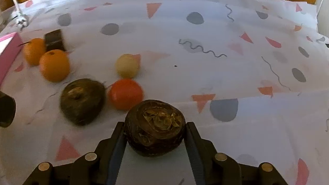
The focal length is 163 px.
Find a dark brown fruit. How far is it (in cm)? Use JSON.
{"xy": [155, 132], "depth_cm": 10.3}
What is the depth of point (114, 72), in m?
0.18
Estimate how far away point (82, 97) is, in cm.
13.1
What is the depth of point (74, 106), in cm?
12.8
